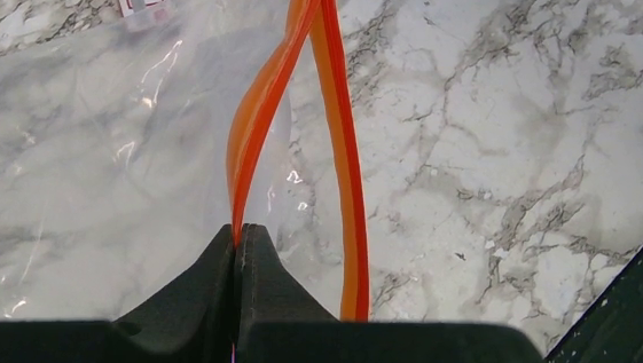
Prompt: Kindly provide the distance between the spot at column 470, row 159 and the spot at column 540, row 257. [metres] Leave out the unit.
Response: 0.089

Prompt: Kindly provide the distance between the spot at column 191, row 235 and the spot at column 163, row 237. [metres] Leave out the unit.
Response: 0.019

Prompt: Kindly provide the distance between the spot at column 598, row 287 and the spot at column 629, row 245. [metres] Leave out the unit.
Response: 0.047

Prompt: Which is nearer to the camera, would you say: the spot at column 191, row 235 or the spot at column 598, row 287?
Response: spot at column 191, row 235

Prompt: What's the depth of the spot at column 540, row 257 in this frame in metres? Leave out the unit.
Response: 0.394

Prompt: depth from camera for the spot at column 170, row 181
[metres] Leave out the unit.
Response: 0.337

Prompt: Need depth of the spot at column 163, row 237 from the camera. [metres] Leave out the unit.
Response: 0.326

